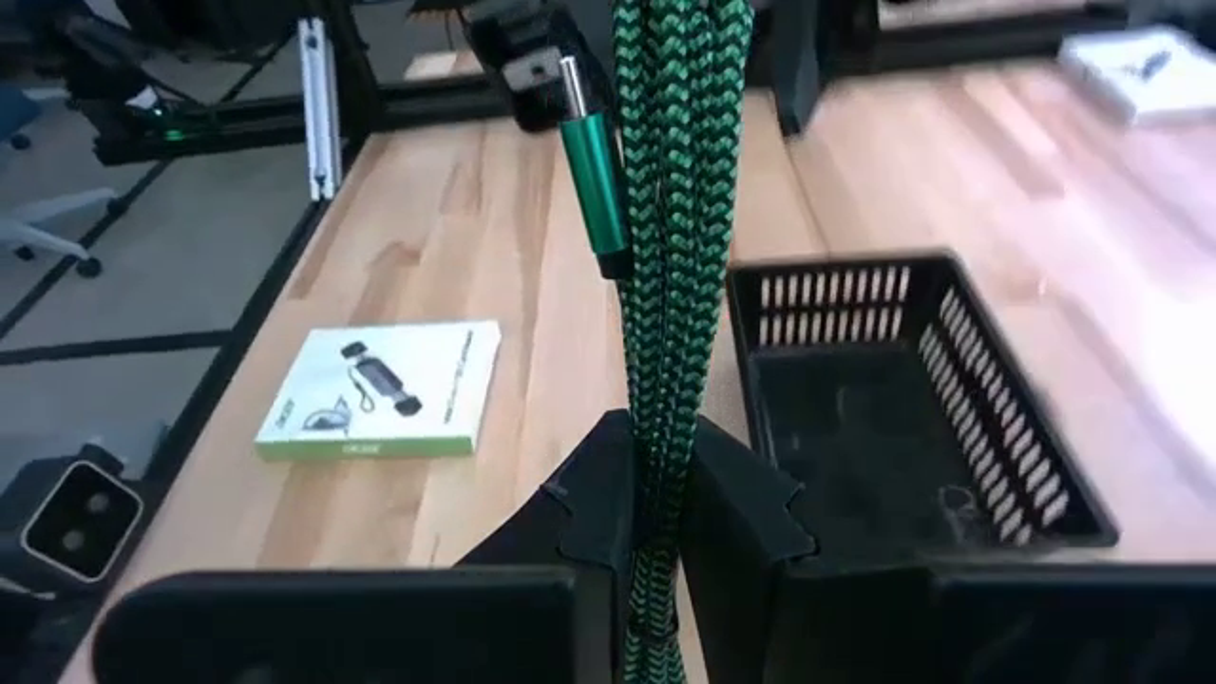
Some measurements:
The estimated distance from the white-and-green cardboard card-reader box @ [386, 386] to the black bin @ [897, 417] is 10 inches.
